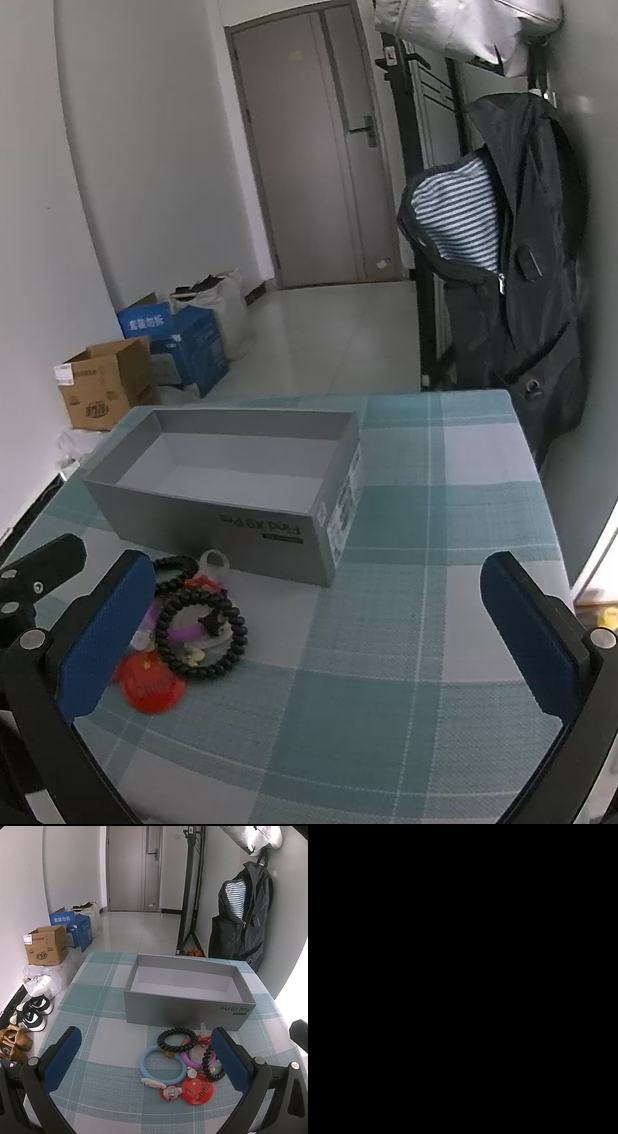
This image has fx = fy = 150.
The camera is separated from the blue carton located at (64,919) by 97.1 cm.
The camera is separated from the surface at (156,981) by 27.8 cm.
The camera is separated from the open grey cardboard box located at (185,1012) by 18.9 cm.
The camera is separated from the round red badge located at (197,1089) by 13.4 cm.
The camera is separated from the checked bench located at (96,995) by 24.9 cm.
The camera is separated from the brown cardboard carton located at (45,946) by 71.4 cm.
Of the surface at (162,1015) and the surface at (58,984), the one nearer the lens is the surface at (162,1015).
